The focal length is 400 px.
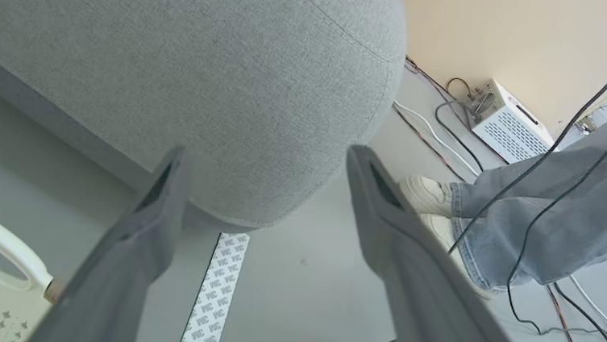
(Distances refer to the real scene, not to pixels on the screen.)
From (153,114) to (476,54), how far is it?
5.069 feet

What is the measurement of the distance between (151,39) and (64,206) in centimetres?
23.1

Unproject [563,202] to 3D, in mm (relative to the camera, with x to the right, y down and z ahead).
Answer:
(453, 55, 718)

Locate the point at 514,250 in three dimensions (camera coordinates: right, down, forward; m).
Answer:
(0.391, 0.147, 0.767)

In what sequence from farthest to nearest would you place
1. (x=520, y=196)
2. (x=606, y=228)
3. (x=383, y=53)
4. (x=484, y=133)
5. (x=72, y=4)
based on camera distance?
1. (x=484, y=133)
2. (x=520, y=196)
3. (x=606, y=228)
4. (x=383, y=53)
5. (x=72, y=4)

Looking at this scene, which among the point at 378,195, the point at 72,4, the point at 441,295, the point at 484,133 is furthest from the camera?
the point at 484,133

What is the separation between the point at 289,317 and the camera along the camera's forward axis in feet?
1.77

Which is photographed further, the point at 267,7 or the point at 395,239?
the point at 267,7

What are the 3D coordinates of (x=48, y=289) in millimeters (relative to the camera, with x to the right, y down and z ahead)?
(-159, 75, 231)

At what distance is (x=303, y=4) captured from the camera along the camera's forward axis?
0.32m

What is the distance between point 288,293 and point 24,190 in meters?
0.36

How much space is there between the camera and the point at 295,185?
0.39 metres

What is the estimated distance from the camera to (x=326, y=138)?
0.36 metres

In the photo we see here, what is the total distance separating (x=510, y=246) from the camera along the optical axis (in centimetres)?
77.1

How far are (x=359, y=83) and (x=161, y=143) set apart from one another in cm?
19.4

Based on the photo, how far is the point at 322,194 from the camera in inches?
29.16

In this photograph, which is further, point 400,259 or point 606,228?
point 606,228

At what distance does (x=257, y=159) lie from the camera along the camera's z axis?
0.36m

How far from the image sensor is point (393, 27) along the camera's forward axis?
1.288 ft

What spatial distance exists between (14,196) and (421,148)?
101.2 cm

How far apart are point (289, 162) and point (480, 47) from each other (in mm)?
1466

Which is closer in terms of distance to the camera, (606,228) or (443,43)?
(606,228)

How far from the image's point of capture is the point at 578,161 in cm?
75.0
